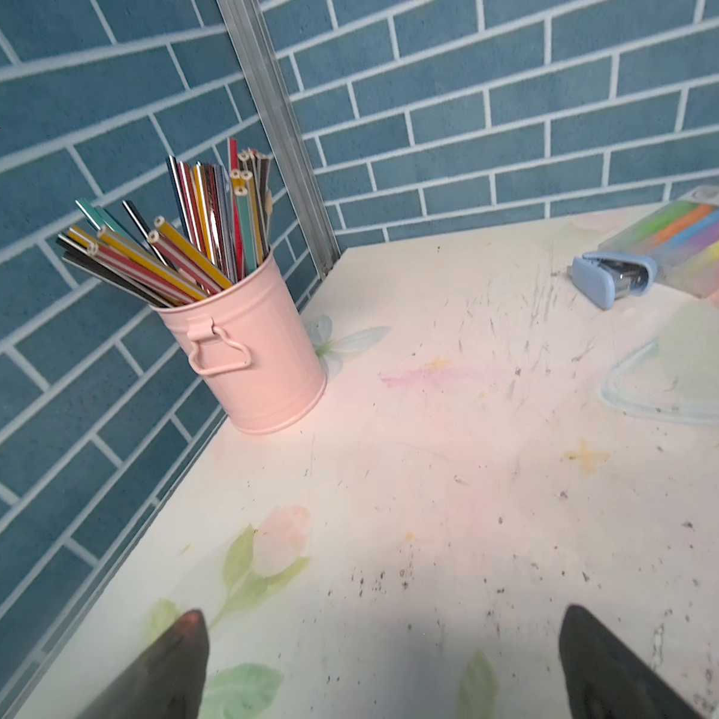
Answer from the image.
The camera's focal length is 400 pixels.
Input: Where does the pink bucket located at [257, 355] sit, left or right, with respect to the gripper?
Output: Left
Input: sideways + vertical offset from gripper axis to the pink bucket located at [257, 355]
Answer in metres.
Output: 0.088 metres left, then 0.023 metres down
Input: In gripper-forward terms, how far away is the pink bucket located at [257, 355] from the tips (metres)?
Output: 0.218 metres
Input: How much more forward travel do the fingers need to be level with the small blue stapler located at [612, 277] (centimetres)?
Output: 26.0 centimetres
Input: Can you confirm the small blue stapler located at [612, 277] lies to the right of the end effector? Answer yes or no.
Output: Yes
